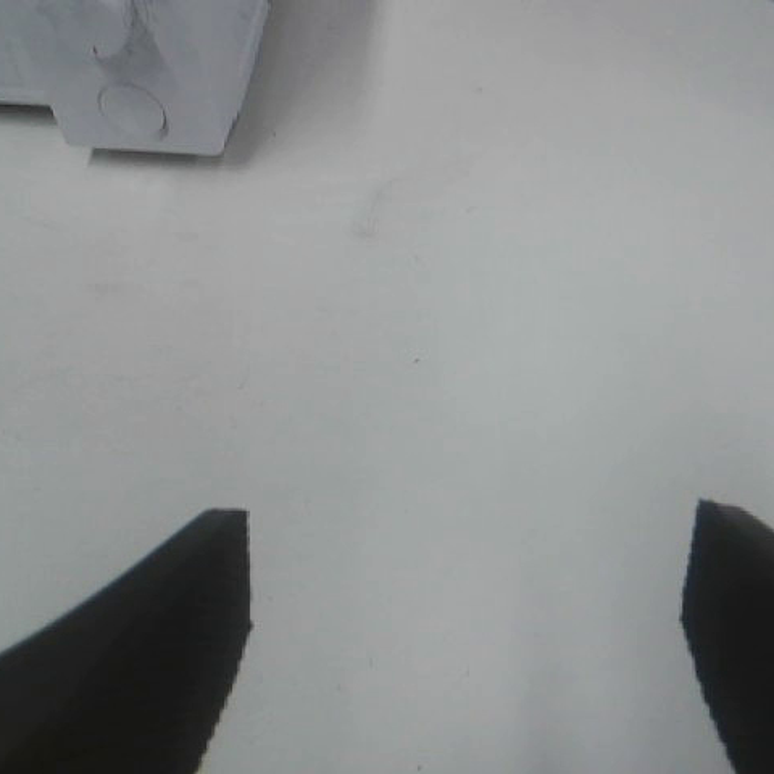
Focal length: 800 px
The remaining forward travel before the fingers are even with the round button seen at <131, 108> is 380 mm.
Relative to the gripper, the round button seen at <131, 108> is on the left.
